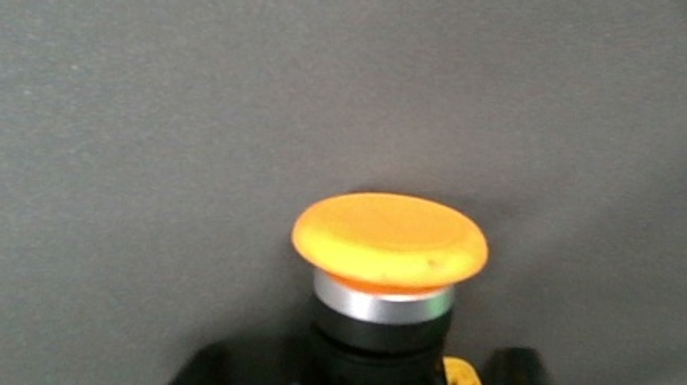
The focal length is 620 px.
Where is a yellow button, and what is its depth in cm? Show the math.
Location: (382, 241)
Opposite edges: (294, 243), (485, 243)
Size in pixels = 485 - 294 = 191 px
Real size ≈ 4.0 cm
Depth = focal length * real size / size in pixels = 620 * 4.0 / 191 = 13.0 cm
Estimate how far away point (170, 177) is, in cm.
13.9
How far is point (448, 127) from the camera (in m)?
0.14
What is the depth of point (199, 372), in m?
0.14
